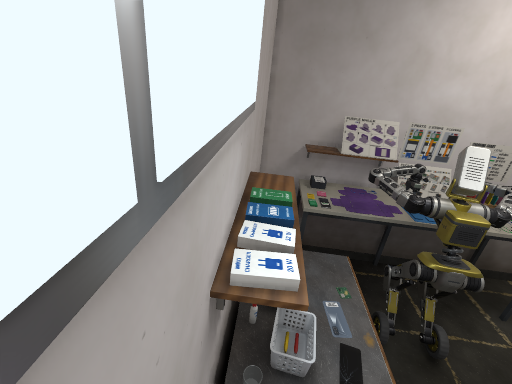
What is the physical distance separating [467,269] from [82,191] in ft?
5.809

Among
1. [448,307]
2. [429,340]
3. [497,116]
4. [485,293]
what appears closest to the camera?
[429,340]

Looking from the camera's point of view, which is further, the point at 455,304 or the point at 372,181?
the point at 455,304

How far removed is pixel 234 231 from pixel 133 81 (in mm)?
632

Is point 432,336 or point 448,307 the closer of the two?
point 432,336

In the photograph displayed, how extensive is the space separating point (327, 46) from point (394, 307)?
6.264 ft

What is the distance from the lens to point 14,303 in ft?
0.245

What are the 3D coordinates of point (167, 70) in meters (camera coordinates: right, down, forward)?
(-0.055, -0.075, 0.154)

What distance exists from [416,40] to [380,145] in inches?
29.32

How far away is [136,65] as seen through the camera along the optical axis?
0.126 m

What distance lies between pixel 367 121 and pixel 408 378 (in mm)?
1753

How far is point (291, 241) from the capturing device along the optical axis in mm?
657

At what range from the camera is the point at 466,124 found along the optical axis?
194.3 cm

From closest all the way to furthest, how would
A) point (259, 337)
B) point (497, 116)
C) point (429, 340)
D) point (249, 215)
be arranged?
point (249, 215), point (259, 337), point (429, 340), point (497, 116)

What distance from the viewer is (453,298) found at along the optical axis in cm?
219.3

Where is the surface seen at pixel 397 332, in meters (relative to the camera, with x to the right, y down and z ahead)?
(1.038, 1.031, 1.830)

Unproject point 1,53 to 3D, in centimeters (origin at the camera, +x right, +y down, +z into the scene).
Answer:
(-6.4, -3.5, 6.3)

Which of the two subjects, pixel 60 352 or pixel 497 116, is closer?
pixel 60 352

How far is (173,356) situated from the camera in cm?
32.4

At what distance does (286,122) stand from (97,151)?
2.066 meters

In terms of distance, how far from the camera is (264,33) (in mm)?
1010

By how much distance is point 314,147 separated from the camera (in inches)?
80.18

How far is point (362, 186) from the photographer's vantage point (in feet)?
7.322
